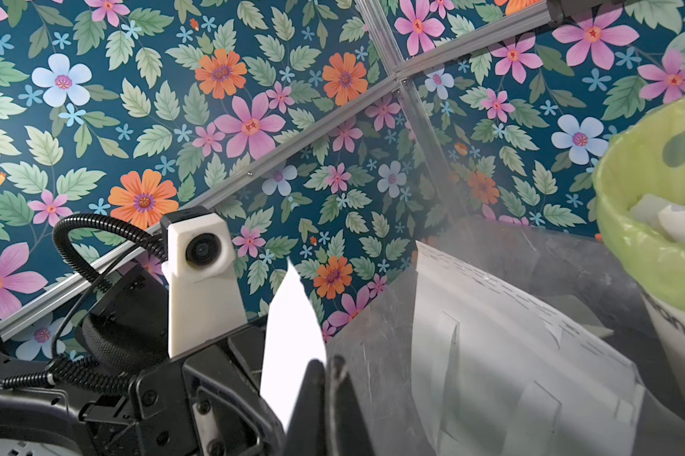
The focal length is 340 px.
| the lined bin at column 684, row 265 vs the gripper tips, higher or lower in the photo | higher |
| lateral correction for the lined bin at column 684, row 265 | right |
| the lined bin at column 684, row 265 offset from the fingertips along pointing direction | 8.0 centimetres |
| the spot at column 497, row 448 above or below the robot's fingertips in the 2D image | below |
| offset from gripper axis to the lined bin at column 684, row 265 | right by 19.0 centimetres / down by 2.8 centimetres |
